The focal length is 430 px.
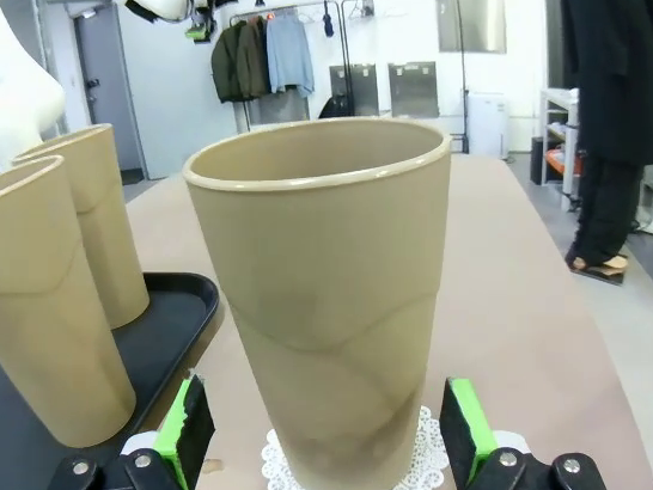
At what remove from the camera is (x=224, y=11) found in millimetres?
3481

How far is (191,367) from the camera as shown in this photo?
276 mm

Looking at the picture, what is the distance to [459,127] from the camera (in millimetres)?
3549

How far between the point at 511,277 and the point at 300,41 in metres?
3.64

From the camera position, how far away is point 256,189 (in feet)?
0.33

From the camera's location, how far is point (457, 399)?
115mm

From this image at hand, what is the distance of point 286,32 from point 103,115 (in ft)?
7.70

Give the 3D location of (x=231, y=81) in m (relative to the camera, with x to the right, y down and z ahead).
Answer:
(-0.824, -1.435, 3.559)

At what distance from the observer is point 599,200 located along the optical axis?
65.91 inches

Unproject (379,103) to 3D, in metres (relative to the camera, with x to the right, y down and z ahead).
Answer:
(0.463, -1.237, 3.631)

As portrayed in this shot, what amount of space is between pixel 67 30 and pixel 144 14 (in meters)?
4.24

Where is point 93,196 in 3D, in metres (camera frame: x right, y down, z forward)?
(-0.168, -0.037, 0.282)

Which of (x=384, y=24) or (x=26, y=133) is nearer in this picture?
(x=26, y=133)

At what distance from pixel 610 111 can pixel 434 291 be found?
177.0 cm

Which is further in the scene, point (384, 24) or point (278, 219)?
point (384, 24)

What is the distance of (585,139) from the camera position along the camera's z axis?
1610mm

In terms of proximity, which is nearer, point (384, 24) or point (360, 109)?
point (384, 24)

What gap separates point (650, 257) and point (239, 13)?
11.923ft

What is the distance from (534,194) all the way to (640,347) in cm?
161.4

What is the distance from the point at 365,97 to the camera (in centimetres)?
363.3

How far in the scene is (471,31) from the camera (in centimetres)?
313.6

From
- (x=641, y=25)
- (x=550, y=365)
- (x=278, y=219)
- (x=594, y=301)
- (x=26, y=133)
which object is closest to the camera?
(x=278, y=219)

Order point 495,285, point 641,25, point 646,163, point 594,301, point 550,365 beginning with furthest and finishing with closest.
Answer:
point 594,301
point 646,163
point 641,25
point 495,285
point 550,365
